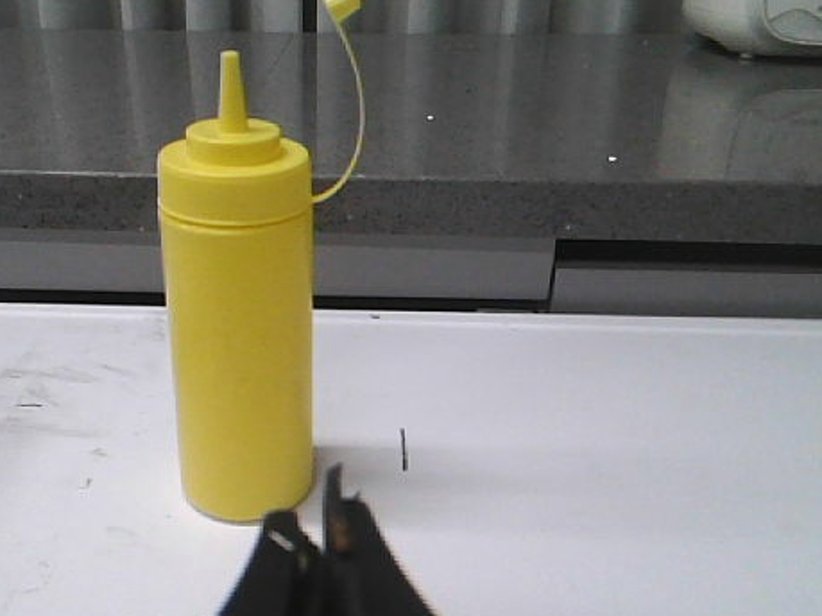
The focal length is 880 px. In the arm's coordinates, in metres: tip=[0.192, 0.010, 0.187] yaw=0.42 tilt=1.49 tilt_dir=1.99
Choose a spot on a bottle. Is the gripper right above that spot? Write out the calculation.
Bottle: at (240, 332)
Where the gripper would land: below the image
Offset right in the image ≈ -0.032 m
Offset up in the image ≈ 0.229 m
Image right, in the arm's axes = (cos(yaw), sin(yaw)) = (cos(0.42), sin(0.42)) = (0.913, 0.408)
Image up, in the arm's axes = (-sin(yaw), cos(yaw)) = (-0.408, 0.913)
Move = offset right × image right + offset up × image up = -0.032 × (0.913, 0.408) + 0.229 × (-0.408, 0.913) = (-0.123, 0.196) m
Target = tip + move = (0.192, 0.010) + (-0.123, 0.196) = (0.069, 0.206) m
Length of the move = √((-0.123)² + 0.196²) = 0.231 m
Lined up (within 0.02 m)? 0.231 ≥ 0.02, so no
